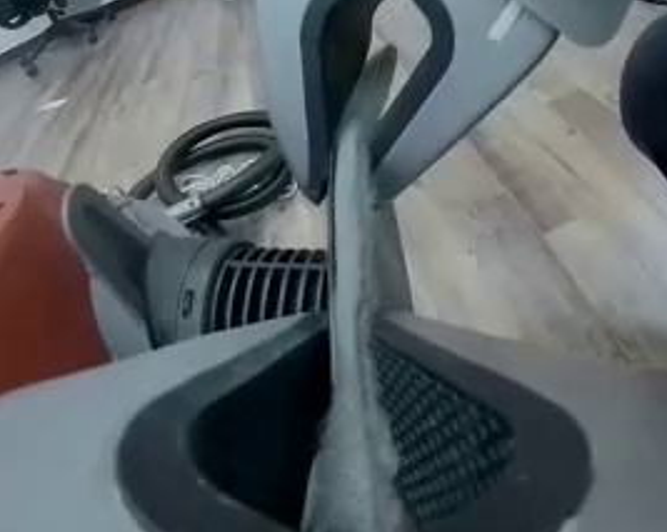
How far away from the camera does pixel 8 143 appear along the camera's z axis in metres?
1.17

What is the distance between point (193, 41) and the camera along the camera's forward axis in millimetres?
1260

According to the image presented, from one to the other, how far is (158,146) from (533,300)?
894 millimetres

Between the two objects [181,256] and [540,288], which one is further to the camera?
[540,288]

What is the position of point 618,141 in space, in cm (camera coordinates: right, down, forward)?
(52.6, -19.2, 57.6)

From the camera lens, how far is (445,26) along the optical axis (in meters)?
0.10

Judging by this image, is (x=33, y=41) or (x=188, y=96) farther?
(x=33, y=41)

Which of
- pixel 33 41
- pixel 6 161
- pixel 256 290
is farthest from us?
pixel 33 41

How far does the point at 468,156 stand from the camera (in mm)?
650

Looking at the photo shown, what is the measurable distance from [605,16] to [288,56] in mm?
106

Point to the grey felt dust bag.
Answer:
[355,248]

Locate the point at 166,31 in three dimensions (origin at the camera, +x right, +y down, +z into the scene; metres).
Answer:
(-0.790, -1.027, 1.411)

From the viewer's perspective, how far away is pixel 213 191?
58.6cm

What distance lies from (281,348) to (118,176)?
95.4 cm

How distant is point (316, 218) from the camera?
65.5 centimetres

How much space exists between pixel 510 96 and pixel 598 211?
0.33m

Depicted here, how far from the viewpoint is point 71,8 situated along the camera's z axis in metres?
1.81

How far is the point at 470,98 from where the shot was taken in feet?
0.37
